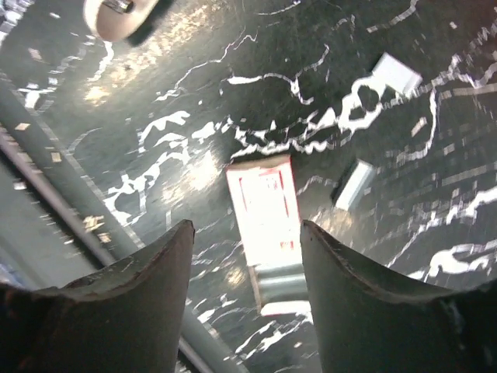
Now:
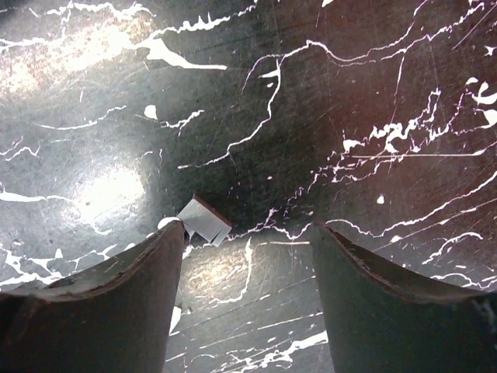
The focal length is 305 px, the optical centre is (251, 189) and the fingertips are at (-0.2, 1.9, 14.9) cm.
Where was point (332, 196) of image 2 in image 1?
out of view
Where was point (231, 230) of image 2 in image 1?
[416, 83]
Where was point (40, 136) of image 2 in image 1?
[258, 23]
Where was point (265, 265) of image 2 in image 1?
[449, 117]
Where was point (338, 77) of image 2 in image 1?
out of view
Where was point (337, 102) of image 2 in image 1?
out of view
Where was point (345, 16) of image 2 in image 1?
out of view
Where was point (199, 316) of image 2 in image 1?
[388, 173]
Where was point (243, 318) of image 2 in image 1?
[427, 171]
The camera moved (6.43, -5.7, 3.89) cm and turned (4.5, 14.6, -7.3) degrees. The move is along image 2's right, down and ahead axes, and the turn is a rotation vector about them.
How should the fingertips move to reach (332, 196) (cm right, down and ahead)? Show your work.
In image 1: out of view, so can't triangulate
Estimated depth ≈ 16.1 cm
Right of the camera = (x - centre x) · depth / focal length = (332 - 251) · 16.1 / 305 = 4.3 cm
Down from the camera = (y - centre y) · depth / focal length = (196 - 189) · 16.1 / 305 = 0.4 cm
Offset = (right, down, depth) - fingertips = (4.3, 0.4, 16.1) - (-0.2, 1.9, 14.9) = (4.5, -1.5, 1.2) cm
Between the fingers? no
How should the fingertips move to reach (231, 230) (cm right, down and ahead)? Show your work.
In image 1: (416, 83)
Lens distortion: small
Corrected for the turn = (416, 83) rotated by (-4.5, -14.6, 7.3) degrees = (333, 133)
Parallax in x = 333 - 231 = 102 px
Pixels from centre = 333 - 251 = 82 px
Depth = (focal length · move right - pixels from centre · move ahead) / parallax = (305 · 6.43 - 82 · 3.89) / 102 = (1961.15 - 318.98) / 102 = 1642.17 / 102 = 16.1 cm
Right of the camera = (x - centre x) · depth / focal length = (231 - 251) · 16.1 / 305 = -1.1 cm
Down from the camera = (y - centre y) · depth / focal length = (230 - 189) · 16.1 / 305 = 2.2 cm
Offset = (right, down, depth) - fingertips = (-1.1, 2.2, 16.1) - (-0.2, 1.9, 14.9) = (-0.9, 0.3, 1.2) cm
Between the fingers? maybe
